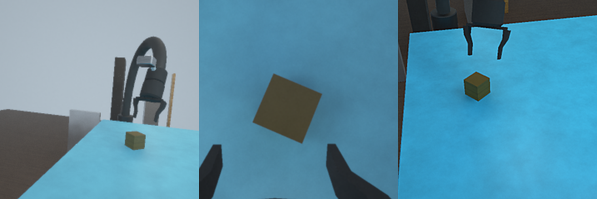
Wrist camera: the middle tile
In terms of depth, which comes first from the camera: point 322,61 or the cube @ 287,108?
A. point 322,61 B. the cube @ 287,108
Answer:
B
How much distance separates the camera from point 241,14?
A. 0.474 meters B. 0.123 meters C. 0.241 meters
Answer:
C
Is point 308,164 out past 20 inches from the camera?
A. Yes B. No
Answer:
B
